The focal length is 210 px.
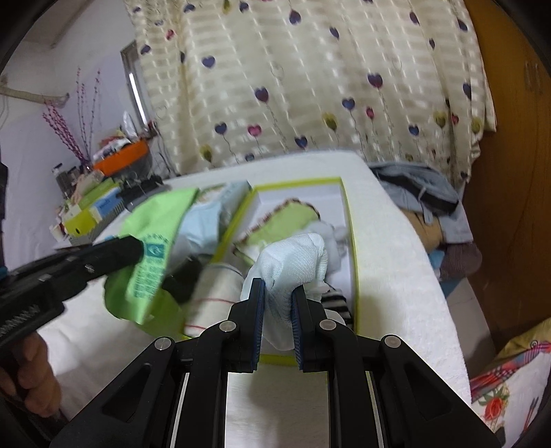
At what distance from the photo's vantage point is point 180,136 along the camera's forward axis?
671 millimetres

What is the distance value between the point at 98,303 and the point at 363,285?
1.331ft

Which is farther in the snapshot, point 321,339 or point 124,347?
point 124,347

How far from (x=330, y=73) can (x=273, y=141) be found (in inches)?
13.41

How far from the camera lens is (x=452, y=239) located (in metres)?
0.457

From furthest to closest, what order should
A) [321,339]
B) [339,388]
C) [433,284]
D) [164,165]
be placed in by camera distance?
[164,165] > [433,284] > [321,339] > [339,388]

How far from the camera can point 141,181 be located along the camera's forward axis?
1.817ft

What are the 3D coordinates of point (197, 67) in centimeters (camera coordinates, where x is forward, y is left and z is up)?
(54.9, 27.1, 57.8)

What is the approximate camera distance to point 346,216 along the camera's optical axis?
0.891 feet

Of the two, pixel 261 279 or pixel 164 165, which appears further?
pixel 164 165

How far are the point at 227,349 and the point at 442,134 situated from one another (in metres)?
0.968

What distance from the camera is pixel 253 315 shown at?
86 millimetres

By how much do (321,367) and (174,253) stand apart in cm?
20.3

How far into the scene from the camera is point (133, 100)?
27.80 inches

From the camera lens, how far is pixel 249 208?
13.32 inches

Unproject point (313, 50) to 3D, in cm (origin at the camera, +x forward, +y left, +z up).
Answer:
(50.5, -13.3, 59.8)

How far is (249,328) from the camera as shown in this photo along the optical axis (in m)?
0.078

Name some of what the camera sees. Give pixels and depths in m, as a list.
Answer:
- white sock [296, 262]: 0.123 m
